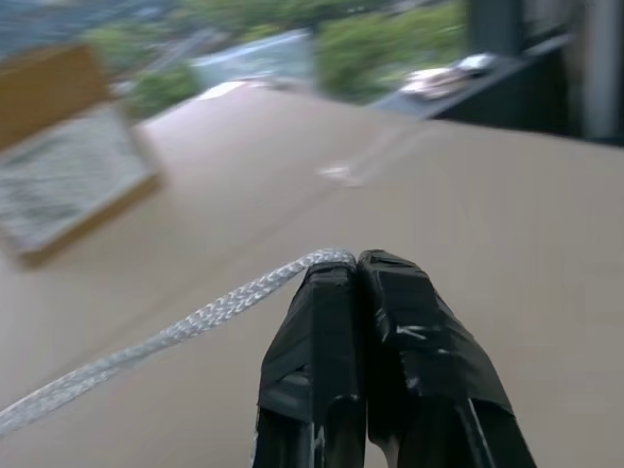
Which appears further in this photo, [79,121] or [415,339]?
[79,121]

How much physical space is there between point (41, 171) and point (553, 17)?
990 mm

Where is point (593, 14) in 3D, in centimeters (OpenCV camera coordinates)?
(53.8, -42.0, 77.5)

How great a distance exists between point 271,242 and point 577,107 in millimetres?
871

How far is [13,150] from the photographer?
275 mm

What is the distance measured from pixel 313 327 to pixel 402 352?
1.4 centimetres

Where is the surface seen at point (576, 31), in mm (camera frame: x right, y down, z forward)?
(520, -398, 797)

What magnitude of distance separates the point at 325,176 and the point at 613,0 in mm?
826

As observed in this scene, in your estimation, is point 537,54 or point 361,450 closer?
point 361,450

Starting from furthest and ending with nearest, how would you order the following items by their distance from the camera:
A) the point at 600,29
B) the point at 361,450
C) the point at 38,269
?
1. the point at 600,29
2. the point at 38,269
3. the point at 361,450

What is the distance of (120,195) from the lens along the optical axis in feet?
1.116

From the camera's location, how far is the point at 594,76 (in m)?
0.801

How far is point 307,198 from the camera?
0.275 metres

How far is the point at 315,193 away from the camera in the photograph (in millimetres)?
278

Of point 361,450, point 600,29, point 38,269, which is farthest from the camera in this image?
point 600,29

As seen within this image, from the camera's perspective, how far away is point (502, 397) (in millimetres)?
60

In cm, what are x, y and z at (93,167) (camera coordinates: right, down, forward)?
(-17.0, -5.2, 31.7)

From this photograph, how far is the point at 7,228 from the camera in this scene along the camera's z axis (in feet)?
0.932

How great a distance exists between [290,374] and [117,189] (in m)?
0.323

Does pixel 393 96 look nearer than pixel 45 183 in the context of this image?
No

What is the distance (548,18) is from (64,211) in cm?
97.8

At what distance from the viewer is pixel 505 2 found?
32.31 inches

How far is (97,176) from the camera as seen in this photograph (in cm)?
32.1
